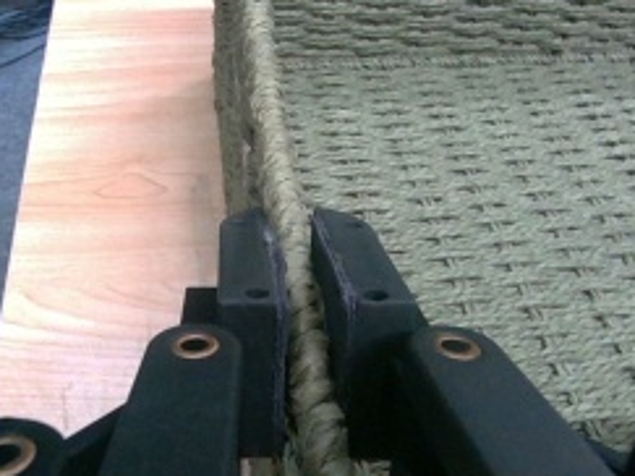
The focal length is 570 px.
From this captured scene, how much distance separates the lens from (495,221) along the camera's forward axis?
0.808ft

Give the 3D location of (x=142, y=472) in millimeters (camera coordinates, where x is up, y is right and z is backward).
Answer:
(-23, -17, -53)

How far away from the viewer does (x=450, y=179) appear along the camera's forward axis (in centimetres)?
25.9

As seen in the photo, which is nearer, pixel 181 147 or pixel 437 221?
pixel 437 221

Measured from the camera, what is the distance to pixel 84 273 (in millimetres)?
217

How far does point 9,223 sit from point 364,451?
1.023 meters

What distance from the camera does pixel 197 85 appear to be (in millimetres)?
294

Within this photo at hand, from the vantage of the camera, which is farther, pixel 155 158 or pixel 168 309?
pixel 155 158

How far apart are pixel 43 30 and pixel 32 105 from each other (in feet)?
0.911

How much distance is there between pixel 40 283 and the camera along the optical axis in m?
0.211

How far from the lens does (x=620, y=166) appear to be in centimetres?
27.6

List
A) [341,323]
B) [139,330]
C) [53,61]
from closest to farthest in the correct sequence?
[341,323] → [139,330] → [53,61]

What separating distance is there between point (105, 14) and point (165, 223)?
0.169 meters

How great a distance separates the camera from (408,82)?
0.297 m

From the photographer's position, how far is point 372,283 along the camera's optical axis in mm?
84

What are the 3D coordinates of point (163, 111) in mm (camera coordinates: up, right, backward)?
(64, -79, -281)

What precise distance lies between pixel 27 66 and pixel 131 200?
3.872 ft

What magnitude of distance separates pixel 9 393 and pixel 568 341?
197mm

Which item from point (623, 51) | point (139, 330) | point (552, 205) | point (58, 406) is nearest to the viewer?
point (58, 406)

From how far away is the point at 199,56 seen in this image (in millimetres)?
309

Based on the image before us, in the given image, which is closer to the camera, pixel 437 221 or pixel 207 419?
pixel 207 419

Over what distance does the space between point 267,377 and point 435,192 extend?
185 mm

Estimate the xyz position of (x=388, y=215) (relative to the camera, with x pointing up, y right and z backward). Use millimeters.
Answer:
(9, 28, -240)
